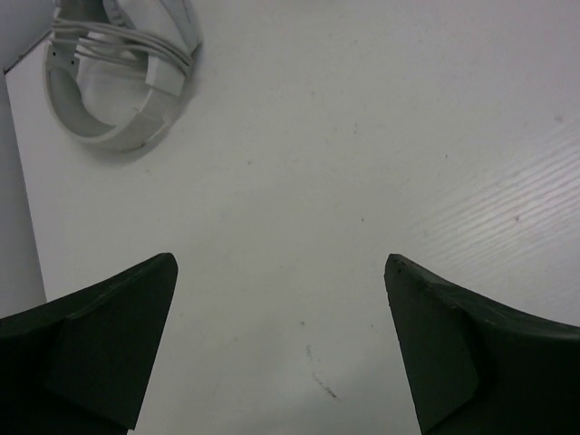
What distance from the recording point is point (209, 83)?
14.54 inches

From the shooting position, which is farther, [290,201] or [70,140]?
[70,140]

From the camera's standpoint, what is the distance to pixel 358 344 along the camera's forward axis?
267mm

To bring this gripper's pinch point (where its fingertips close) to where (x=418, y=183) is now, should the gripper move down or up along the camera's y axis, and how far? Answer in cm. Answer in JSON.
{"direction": "up", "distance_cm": 4.6}

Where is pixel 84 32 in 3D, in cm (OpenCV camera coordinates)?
(-20.7, -18.9, 34.8)

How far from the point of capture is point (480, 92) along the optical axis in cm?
27.0

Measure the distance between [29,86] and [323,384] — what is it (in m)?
0.539

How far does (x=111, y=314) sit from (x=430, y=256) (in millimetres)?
223

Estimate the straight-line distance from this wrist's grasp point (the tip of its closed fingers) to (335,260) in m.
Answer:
0.143

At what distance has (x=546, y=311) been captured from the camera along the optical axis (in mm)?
229

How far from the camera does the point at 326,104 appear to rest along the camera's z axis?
0.316 m

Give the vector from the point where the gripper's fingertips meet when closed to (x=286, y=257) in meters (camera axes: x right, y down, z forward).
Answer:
(0.001, 0.014, 0.152)

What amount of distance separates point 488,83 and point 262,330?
265 millimetres

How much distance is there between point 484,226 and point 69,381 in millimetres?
257

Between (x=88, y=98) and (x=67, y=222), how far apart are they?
15.5cm

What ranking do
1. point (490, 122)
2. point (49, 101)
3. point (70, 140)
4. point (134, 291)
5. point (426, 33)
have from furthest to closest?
point (70, 140)
point (49, 101)
point (426, 33)
point (490, 122)
point (134, 291)

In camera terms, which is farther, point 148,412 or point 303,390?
point 148,412

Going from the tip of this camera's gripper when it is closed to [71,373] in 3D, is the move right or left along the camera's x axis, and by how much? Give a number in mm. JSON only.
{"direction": "left", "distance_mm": 46}

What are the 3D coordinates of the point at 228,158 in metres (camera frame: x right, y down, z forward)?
(-0.062, -0.062, 0.343)

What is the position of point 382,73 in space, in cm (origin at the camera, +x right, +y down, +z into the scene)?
(7.7, -12.7, 30.2)

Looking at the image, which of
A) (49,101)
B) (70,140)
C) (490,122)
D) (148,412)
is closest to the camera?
(490,122)

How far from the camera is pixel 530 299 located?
233 millimetres

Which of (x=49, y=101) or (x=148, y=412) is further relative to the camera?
(x=49, y=101)

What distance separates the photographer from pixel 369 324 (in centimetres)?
26.7

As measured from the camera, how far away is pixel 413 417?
0.803ft

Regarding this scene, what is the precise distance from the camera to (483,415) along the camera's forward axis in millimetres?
76

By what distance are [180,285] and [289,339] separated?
119 millimetres
